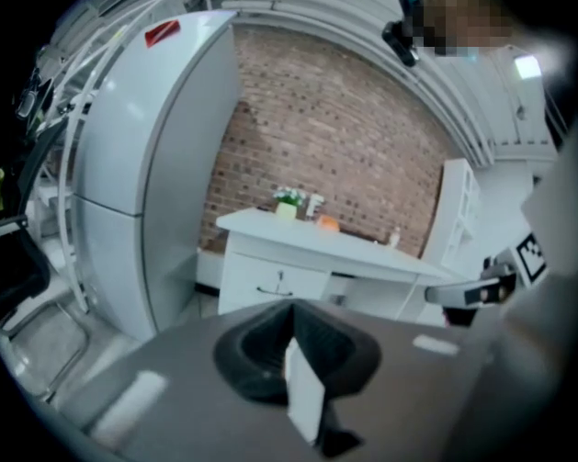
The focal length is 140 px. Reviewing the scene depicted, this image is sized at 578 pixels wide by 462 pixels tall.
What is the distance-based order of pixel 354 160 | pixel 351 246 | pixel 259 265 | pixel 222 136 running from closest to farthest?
1. pixel 259 265
2. pixel 351 246
3. pixel 222 136
4. pixel 354 160

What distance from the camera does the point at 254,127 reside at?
0.755 m

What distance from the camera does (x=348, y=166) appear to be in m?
0.885

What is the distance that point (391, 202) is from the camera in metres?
0.988

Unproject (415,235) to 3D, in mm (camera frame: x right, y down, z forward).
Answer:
(1278, 48, 1108)

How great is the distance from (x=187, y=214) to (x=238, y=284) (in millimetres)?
472

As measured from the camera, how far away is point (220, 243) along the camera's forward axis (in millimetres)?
887

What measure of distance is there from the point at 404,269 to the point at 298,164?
2.642 feet

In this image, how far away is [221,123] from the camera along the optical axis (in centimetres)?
60.7

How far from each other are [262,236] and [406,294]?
73.8 centimetres

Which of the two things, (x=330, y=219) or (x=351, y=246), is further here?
(x=330, y=219)

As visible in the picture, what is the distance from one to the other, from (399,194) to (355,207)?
480 millimetres

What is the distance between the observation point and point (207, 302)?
2.711 feet

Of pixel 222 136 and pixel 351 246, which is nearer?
pixel 351 246

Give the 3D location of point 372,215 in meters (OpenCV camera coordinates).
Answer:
(0.658, -0.123, 0.989)

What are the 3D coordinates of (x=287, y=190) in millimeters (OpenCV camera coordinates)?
(-11, -231, 769)

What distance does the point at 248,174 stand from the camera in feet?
2.691

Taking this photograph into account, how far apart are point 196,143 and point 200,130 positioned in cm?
6.1

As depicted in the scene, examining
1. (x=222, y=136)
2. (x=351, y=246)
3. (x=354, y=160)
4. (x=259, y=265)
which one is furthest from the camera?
(x=354, y=160)

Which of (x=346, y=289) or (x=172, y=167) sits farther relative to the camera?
(x=346, y=289)

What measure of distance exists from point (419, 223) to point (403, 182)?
485mm

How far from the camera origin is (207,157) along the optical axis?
2.020 ft

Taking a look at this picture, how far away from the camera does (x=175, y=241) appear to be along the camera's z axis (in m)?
0.543
